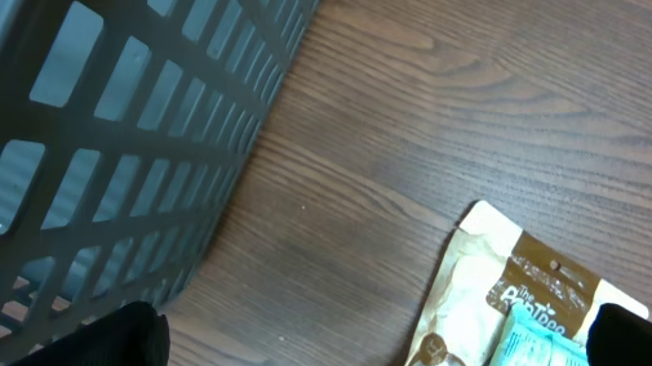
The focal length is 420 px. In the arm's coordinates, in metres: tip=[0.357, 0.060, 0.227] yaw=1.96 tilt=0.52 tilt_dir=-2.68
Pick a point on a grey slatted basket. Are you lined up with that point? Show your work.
Grey slatted basket: at (101, 242)
Spot straight below the gripper: (375, 242)
Offset right in the image ≈ -0.106 m
Offset up in the image ≈ 0.012 m
Image right, in the arm's axes = (cos(yaw), sin(yaw)) = (cos(1.96), sin(1.96)) = (-0.379, 0.925)
Image up, in the arm's axes = (-sin(yaw), cos(yaw)) = (-0.925, -0.379)
Move = offset right · image right + offset up · image up = -0.106 · (-0.379, 0.925) + 0.012 · (-0.925, -0.379) = (0.029, -0.103) m
Target = tip + move = (0.357, 0.060) + (0.029, -0.103) = (0.386, -0.043) m
Distance to move = √(0.029² + (-0.103)²) = 0.107 m
Lined up (within 0.02 m)? 0.107 ≥ 0.02, so no
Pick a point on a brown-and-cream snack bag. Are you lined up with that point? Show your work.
Brown-and-cream snack bag: at (504, 269)
Spot straight below the gripper: (375, 242)
Offset right in the image ≈ 0.095 m
Offset up in the image ≈ -0.018 m
Image right, in the arm's axes = (cos(yaw), sin(yaw)) = (cos(1.96), sin(1.96)) = (-0.379, 0.925)
Image up, in the arm's axes = (-sin(yaw), cos(yaw)) = (-0.925, -0.379)
Move = offset right · image right + offset up · image up = 0.095 · (-0.379, 0.925) + (-0.018) · (-0.925, -0.379) = (-0.019, 0.095) m
Target = tip + move = (0.357, 0.060) + (-0.019, 0.095) = (0.338, 0.155) m
Distance to move = √((-0.019)² + 0.095²) = 0.097 m
Lined up (within 0.02 m)? 0.097 ≥ 0.02, so no
